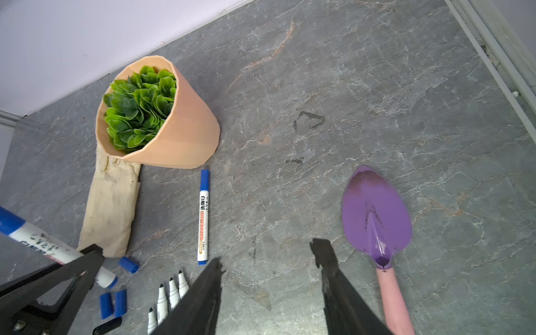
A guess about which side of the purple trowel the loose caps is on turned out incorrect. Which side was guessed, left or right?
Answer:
right
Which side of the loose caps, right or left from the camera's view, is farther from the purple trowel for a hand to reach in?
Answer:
left
